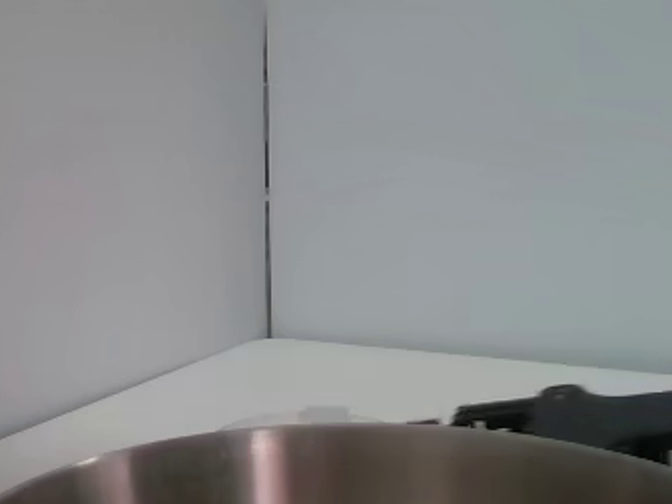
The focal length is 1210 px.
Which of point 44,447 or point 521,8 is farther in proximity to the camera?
point 521,8

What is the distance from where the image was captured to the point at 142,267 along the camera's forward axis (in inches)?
31.97

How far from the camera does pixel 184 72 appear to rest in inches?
33.05

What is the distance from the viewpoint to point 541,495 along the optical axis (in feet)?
1.29

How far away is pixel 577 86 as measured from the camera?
849 millimetres

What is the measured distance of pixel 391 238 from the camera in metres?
0.92

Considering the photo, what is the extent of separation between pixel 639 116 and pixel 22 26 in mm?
406

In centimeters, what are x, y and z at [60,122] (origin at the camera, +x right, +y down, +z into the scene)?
(-16.5, -7.8, 72.6)

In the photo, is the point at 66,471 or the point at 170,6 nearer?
the point at 66,471

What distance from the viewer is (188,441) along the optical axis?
398 mm

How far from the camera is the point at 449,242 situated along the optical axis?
0.90 meters

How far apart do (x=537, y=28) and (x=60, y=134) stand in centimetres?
33.7

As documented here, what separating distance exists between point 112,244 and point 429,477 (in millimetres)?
421

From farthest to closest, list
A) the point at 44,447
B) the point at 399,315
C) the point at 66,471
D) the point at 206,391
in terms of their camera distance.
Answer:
the point at 399,315 → the point at 206,391 → the point at 44,447 → the point at 66,471

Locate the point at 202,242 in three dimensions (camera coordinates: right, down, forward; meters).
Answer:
(-0.097, -0.007, 0.876)

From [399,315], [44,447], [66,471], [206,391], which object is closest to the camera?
[66,471]

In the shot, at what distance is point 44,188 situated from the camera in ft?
2.35

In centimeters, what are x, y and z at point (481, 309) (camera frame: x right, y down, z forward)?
(10.7, 4.3, 90.2)

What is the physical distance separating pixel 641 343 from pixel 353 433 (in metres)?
0.49

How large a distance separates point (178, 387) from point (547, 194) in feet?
0.96

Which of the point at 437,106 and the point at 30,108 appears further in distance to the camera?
the point at 437,106

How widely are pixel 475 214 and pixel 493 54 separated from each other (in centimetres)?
11.2

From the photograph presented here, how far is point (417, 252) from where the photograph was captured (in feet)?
3.00
